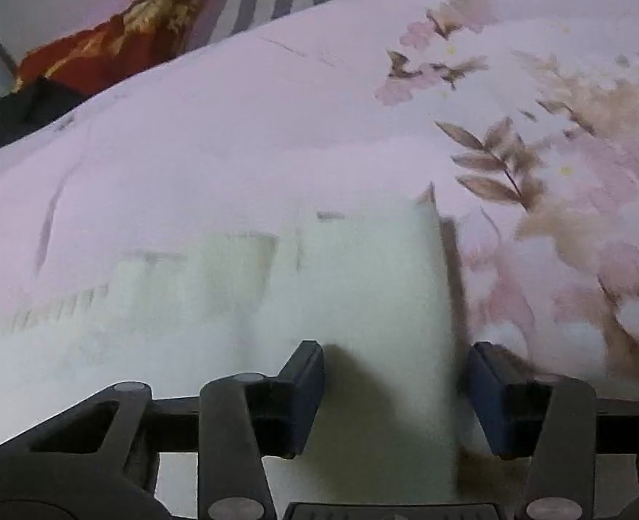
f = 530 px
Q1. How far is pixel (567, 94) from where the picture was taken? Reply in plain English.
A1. Approximately 205 mm.

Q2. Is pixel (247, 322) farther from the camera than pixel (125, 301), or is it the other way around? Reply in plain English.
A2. Pixel (125, 301) lies farther out.

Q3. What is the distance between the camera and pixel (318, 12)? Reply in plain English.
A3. The depth is 335 mm.

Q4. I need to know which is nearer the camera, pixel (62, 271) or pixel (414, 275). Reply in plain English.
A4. pixel (414, 275)

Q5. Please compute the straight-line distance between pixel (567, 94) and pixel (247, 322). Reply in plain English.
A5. My estimate is 161 mm.

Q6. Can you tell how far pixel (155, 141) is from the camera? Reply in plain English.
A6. 305 mm or so.

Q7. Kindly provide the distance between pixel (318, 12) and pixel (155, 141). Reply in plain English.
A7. Around 138 mm, point to point.

